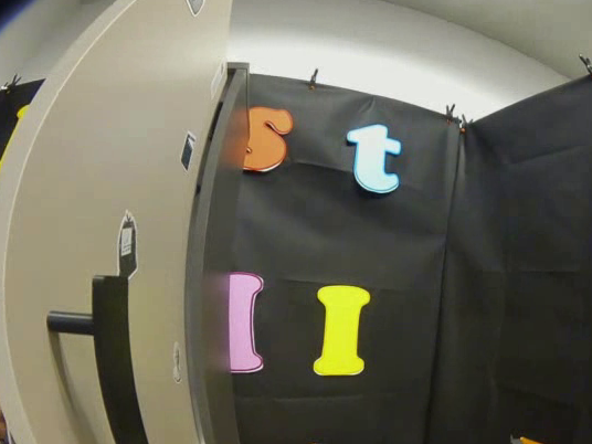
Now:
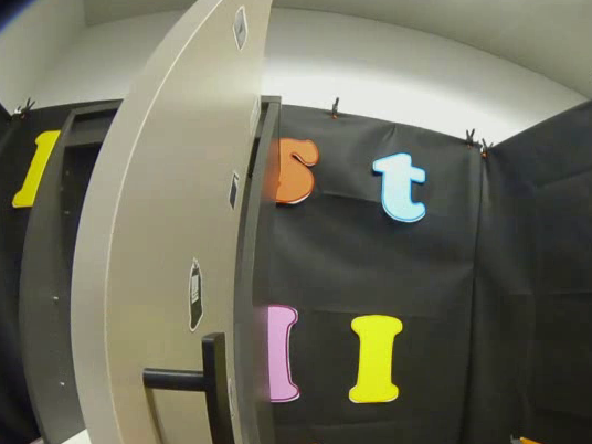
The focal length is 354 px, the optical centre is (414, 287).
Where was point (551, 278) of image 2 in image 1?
[522, 256]
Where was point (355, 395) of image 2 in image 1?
[319, 368]
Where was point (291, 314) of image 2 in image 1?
[255, 282]
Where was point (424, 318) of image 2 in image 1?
[393, 291]
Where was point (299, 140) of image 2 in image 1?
[274, 109]
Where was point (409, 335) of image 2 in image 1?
[376, 307]
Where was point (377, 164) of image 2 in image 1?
[351, 134]
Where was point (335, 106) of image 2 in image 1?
[313, 77]
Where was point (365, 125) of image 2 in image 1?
[342, 96]
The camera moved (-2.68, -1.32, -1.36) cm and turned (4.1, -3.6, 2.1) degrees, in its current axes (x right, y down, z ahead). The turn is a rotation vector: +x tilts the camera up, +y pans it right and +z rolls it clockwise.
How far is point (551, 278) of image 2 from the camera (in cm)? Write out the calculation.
Match in image 1: (522, 256)
Lens distortion: too large to triangulate
Estimated depth ≈ 79.7 cm
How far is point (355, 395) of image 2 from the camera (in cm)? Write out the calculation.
Match in image 1: (319, 368)
Lens distortion: too large to triangulate
Estimated depth ≈ 92.7 cm
